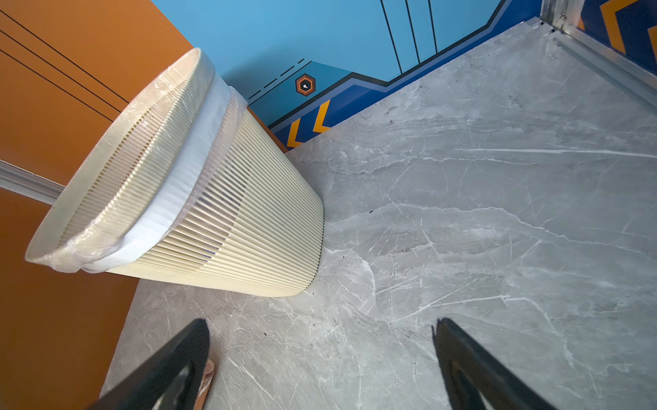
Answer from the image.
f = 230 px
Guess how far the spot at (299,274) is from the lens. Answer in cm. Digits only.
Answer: 36.7
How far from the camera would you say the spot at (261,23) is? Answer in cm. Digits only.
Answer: 40.5
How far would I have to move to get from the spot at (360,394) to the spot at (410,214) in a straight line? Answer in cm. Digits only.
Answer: 24.0
